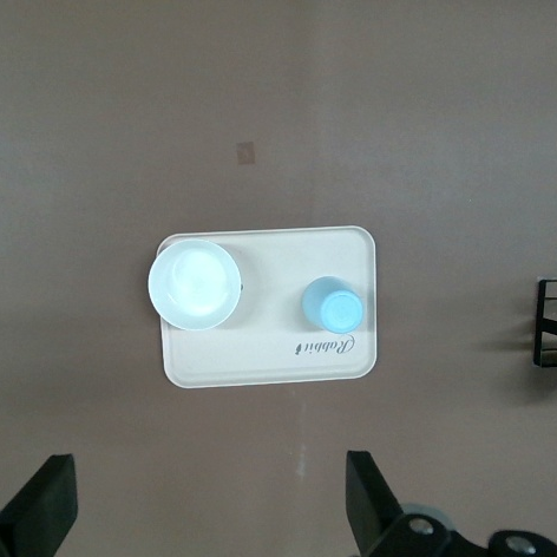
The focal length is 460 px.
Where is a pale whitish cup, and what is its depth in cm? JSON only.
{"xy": [195, 276], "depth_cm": 62.6}
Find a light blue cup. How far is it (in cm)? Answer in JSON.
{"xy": [331, 306], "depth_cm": 56.8}
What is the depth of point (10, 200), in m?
0.620
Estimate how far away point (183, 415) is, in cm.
66.7
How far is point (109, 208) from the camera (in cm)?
62.7
